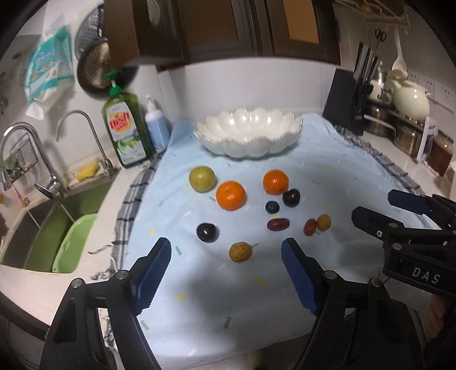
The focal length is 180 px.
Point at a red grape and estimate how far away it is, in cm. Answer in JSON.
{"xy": [278, 224], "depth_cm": 22.7}
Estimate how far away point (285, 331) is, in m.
0.125
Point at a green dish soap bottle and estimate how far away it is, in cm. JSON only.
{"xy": [125, 131], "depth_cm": 40.2}
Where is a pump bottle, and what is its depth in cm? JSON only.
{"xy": [156, 128], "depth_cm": 45.8}
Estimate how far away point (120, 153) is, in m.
0.434
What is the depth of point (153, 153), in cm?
49.5
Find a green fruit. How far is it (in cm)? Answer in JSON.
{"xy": [201, 178], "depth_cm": 30.0}
